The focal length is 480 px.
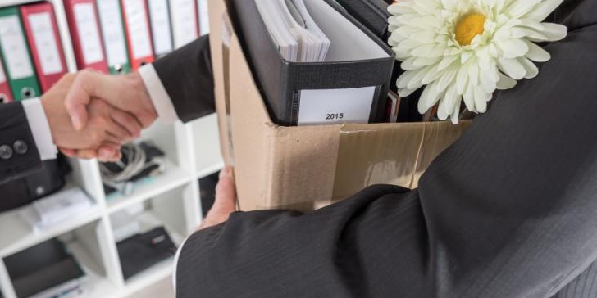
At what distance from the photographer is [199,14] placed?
164 cm

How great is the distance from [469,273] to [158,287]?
1.78 metres

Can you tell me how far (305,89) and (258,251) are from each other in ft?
0.52

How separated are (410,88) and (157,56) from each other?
1312 millimetres

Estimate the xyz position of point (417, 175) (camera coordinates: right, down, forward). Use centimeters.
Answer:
(13, 3, 53)

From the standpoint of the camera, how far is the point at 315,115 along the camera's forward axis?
17.7 inches

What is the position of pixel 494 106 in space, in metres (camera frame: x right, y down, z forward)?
(0.15, -0.03, 0.38)

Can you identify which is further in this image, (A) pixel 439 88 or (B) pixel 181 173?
(B) pixel 181 173

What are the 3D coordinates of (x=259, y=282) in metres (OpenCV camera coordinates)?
(-0.04, 0.12, 0.45)

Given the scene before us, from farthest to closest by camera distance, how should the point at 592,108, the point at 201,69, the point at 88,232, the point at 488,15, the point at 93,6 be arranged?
the point at 88,232, the point at 93,6, the point at 201,69, the point at 488,15, the point at 592,108

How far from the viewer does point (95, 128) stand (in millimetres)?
966

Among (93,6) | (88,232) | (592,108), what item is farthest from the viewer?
(88,232)

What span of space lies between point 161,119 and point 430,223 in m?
0.75

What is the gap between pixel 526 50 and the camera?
35 centimetres

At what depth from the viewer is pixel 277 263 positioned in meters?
0.44

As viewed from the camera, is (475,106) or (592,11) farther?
(475,106)

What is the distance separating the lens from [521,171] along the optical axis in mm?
336

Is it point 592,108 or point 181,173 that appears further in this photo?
point 181,173

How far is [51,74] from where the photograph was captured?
1396mm

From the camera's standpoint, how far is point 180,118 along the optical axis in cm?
100

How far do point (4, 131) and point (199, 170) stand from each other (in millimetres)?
1067

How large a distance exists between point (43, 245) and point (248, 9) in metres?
1.71

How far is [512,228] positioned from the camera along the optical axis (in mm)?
337
